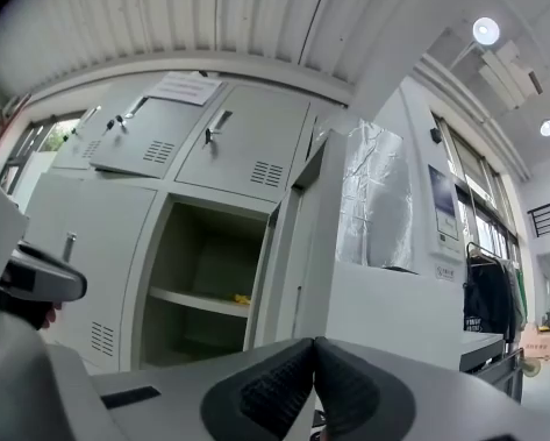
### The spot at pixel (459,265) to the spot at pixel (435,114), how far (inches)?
128.6 in

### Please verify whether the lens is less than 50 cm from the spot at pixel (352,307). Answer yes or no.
Yes

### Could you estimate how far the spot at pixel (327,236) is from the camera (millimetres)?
127 mm

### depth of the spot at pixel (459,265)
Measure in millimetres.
912 mm

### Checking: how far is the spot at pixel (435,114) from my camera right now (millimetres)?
2375 mm

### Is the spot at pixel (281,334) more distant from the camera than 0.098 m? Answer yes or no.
Yes

